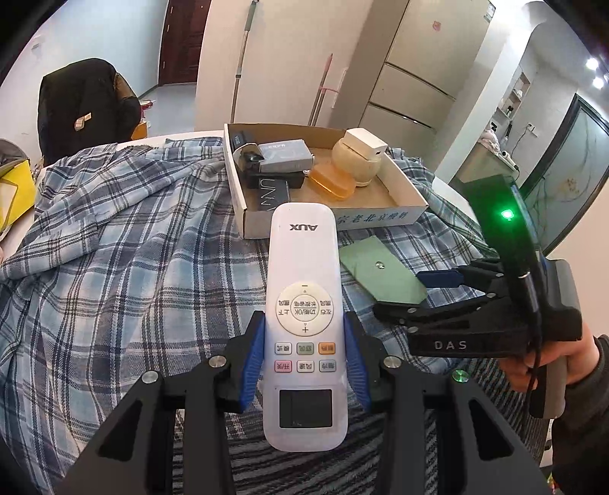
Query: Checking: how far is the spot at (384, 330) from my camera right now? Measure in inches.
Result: Roughly 7.7 inches from the viewpoint.
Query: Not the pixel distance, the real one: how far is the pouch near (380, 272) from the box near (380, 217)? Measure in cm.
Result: Just about 6.6 centimeters.
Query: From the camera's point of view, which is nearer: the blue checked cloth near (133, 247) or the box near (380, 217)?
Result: That would be the blue checked cloth.
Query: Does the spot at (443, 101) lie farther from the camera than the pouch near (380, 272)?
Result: Yes.
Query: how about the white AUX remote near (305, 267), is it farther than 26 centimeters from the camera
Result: No.
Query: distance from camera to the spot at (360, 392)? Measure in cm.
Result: About 7.6 centimeters from the camera.
